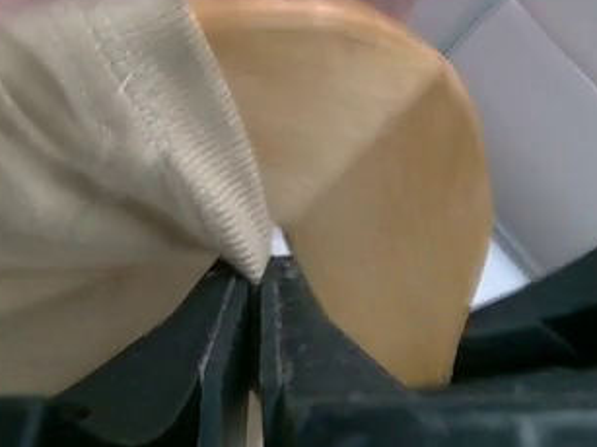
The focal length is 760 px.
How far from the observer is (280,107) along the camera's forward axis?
0.428 feet

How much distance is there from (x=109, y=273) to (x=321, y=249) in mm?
40

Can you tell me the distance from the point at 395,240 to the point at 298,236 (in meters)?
0.02

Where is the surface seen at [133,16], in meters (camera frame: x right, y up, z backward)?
(-0.026, 0.033, -0.117)

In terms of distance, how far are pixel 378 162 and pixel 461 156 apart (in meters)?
0.02

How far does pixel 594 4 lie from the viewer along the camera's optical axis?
61.7 cm

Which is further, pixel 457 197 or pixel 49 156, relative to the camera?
pixel 457 197

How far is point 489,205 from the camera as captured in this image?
0.504ft

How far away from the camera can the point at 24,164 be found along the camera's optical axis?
0.407ft

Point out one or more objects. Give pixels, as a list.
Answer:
- hanger (370, 164)

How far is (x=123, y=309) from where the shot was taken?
0.465 ft

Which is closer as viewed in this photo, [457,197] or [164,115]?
[164,115]

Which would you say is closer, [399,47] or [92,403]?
[92,403]

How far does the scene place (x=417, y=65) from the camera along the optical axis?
0.437 feet

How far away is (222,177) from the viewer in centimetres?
12.8

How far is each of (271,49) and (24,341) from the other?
0.07 m

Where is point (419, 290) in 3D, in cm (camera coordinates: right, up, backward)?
(2.5, -1.4, -15.9)

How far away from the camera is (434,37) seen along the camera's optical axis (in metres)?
0.73
